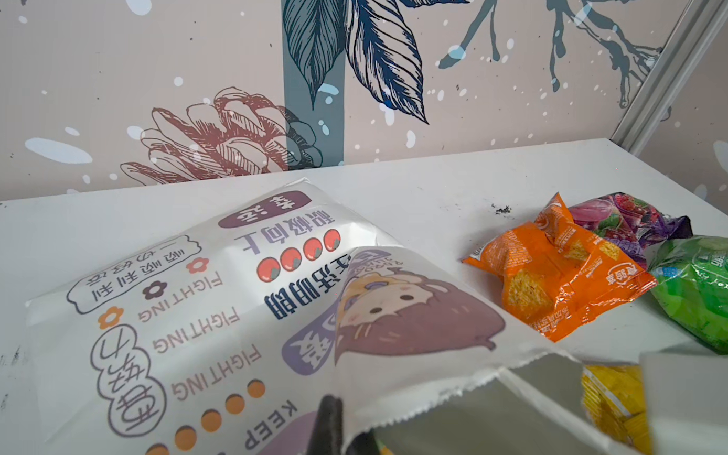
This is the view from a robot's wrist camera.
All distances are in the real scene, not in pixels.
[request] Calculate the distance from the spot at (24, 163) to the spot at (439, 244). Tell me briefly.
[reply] Somewhere around 51.0cm.
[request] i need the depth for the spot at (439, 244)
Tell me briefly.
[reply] 43.6cm or so.
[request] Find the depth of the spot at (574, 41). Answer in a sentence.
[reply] The camera is 56.4cm from the spot at (574, 41).
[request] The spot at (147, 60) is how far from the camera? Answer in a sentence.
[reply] The spot at (147, 60) sits about 37.9cm away.
